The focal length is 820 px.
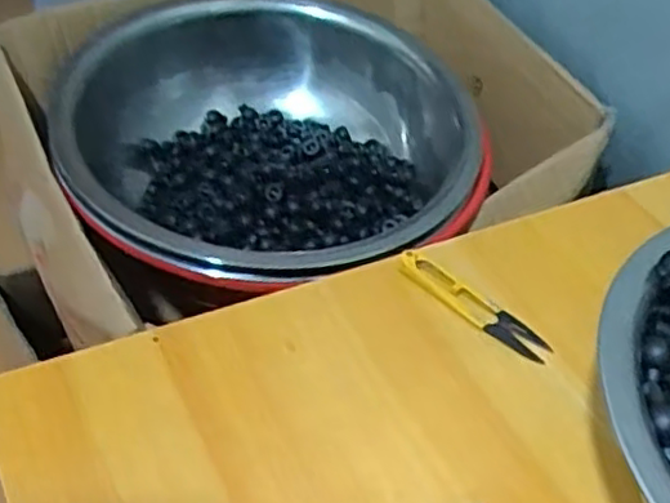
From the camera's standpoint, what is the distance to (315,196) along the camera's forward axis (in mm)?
652

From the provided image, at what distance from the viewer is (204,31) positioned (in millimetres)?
744

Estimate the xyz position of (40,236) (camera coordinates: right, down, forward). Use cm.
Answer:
(-20.8, -1.0, 57.7)

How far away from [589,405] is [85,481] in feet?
0.890

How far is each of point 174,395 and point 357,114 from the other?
0.373 m

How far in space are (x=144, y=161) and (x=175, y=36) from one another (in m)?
0.115

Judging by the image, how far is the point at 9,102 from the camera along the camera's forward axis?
24.94 inches

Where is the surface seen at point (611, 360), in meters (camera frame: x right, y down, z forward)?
(0.123, 0.048, 0.368)

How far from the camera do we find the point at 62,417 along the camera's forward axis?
420 millimetres

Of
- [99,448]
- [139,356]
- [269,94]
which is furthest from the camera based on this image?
[269,94]

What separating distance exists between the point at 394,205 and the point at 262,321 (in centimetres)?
24.4

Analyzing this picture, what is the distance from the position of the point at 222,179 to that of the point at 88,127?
133mm

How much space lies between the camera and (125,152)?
0.729 m

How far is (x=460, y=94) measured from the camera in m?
0.684

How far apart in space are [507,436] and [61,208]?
337 millimetres

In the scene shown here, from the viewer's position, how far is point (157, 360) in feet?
1.486

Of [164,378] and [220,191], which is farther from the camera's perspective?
[220,191]

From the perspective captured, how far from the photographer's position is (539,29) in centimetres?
119.0

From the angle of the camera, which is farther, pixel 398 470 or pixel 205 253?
pixel 205 253

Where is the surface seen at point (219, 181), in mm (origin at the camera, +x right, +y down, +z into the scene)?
(-98, -60, 698)

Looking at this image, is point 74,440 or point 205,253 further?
point 205,253

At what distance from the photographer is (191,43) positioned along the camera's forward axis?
0.734 metres

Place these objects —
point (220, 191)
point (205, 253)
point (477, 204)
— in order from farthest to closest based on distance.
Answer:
point (220, 191), point (477, 204), point (205, 253)
